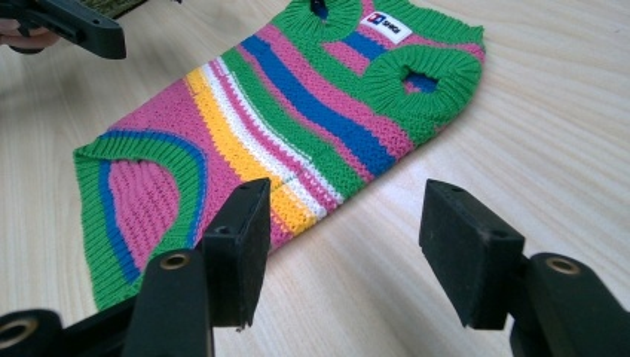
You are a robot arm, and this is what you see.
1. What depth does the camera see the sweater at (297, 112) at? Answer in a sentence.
It's 20.1 centimetres away.
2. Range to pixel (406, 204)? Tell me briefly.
16.2 centimetres.
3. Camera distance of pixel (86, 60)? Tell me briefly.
About 31.2 centimetres.
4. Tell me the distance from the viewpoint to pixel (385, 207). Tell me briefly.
16.4 centimetres, roughly.
